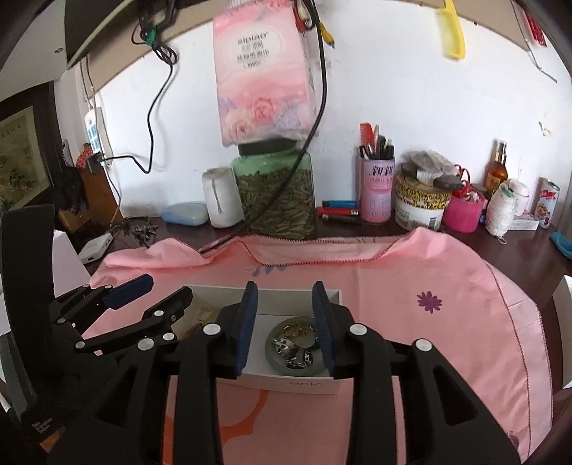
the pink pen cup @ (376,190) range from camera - 34 cm
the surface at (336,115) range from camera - 34 cm
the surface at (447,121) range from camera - 29 cm
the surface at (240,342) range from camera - 7 cm
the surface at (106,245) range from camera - 45 cm
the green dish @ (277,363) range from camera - 19 cm
